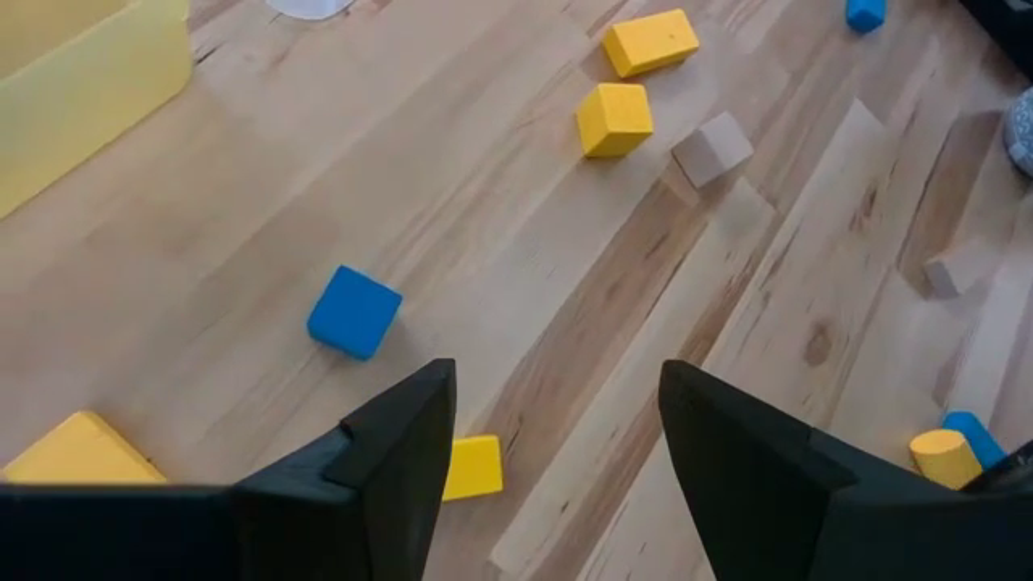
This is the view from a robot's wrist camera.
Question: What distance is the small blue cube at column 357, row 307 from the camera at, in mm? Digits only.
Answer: 218

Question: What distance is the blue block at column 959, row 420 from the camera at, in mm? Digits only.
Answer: 353

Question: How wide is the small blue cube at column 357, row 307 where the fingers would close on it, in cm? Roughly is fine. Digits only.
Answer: 3

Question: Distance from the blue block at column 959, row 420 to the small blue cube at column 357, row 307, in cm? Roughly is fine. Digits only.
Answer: 40

